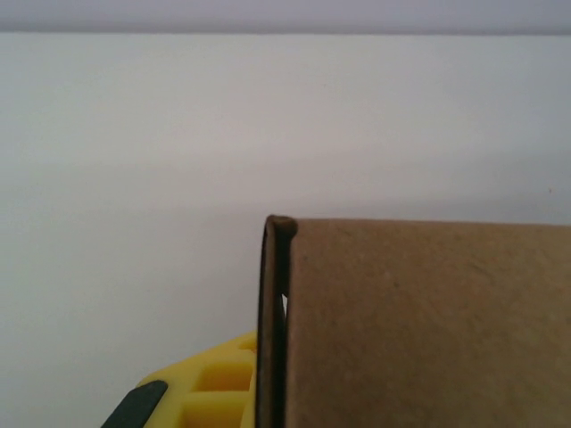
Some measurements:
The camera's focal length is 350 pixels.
Input: The point at (93,112) — depth?
Output: 29.8 cm
Input: the depth at the point at (259,136)?
Output: 30.0 cm
Input: So how far away from us is the point at (461,174) in this picture?
Output: 29.7 cm
Input: Report the depth value at the point at (237,62).
Output: 36.6 cm
Input: Is it the case that the point at (198,114) is closer to the camera than the point at (134,45)? (yes/no)
Output: Yes
Input: If I drew a straight line from the point at (134,45) to the point at (93,112), how long would it be?
Output: 11.6 cm
Input: How far does the point at (446,49) lie from the point of view of this shot?
Output: 43.0 cm
